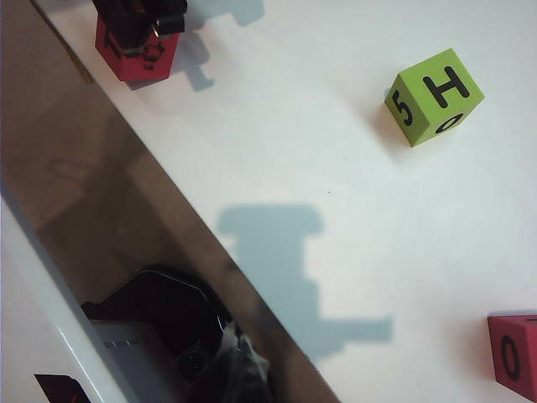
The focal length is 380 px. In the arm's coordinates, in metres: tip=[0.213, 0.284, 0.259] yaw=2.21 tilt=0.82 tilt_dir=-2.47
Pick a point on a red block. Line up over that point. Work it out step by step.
Red block: at (513, 333)
Spot straight below the gripper: (274, 318)
Gap right in the image: about 0.175 m
Gap up in the image: about -0.006 m
Image right, in the arm's axes = (cos(yaw), sin(yaw)) = (cos(2.21), sin(2.21)) = (-0.597, 0.803)
Image up, in the arm's axes = (-sin(yaw), cos(yaw)) = (-0.803, -0.597)
Move = gap right * image right + gap up * image up = 0.175 * (-0.597, 0.803) + (-0.006) * (-0.803, -0.597) = (-0.100, 0.144) m
New position = tip + move = (0.213, 0.284) + (-0.100, 0.144) = (0.113, 0.428) m
Distance to move = sqrt((-0.100)^2 + 0.144^2) = 0.175 m
Lined up before the move (within 0.02 m)? 0.175 >= 0.02, so no
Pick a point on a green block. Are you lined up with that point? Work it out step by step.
Green block: at (433, 94)
Spot straight below the gripper: (274, 318)
Gap right in the image: about 0.126 m
Gap up in the image: about 0.176 m
Image right, in the arm's axes = (cos(yaw), sin(yaw)) = (cos(2.21), sin(2.21)) = (-0.597, 0.803)
Image up, in the arm's axes = (-sin(yaw), cos(yaw)) = (-0.803, -0.597)
Move = gap right * image right + gap up * image up = 0.126 * (-0.597, 0.803) + 0.176 * (-0.803, -0.597) = (-0.217, -0.004) m
New position = tip + move = (0.213, 0.284) + (-0.217, -0.004) = (-0.004, 0.280) m
Distance to move = sqrt((-0.217)^2 + (-0.004)^2) = 0.217 m
Lined up (within 0.02 m)? 0.217 >= 0.02, so no
